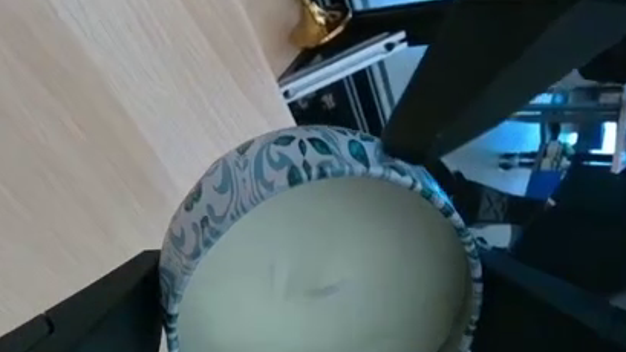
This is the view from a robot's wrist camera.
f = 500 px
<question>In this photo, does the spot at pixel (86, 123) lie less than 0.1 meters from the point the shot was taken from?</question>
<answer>no</answer>
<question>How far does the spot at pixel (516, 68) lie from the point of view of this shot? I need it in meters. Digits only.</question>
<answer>0.09</answer>
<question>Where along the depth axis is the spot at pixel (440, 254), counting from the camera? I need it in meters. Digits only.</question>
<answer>0.10</answer>
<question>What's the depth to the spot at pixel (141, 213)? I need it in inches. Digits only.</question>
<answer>8</answer>
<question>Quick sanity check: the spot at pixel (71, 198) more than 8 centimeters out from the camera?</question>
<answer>yes</answer>
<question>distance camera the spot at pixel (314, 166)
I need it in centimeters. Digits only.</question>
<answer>8</answer>
